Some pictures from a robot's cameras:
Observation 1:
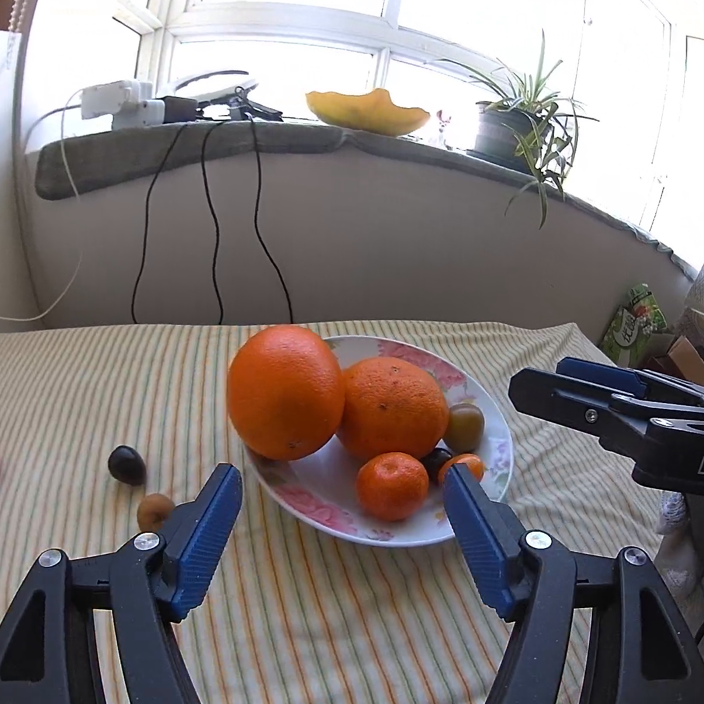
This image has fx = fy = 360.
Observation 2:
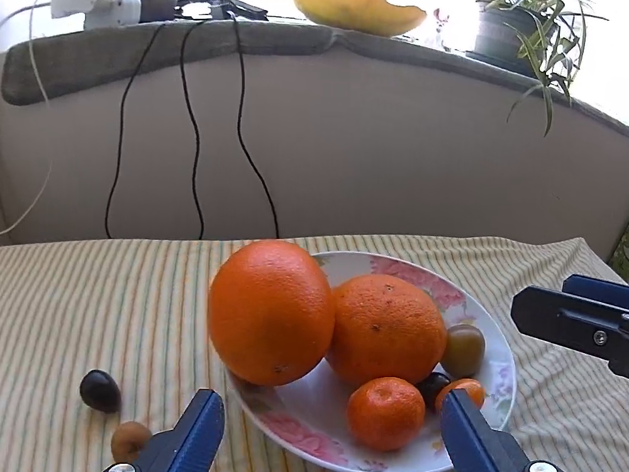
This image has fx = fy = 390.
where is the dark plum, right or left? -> left
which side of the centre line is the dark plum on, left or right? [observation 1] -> left
